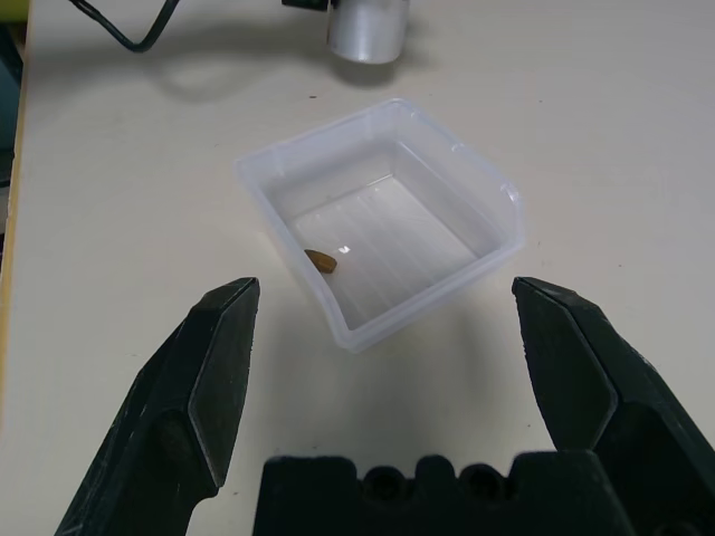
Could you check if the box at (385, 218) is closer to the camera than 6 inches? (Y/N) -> N
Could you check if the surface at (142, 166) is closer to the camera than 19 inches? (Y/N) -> Y
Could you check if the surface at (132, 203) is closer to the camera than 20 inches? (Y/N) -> Y
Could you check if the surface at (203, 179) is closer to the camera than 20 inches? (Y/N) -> Y
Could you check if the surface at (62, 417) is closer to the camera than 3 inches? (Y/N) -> N
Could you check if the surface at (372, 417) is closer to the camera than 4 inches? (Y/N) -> N
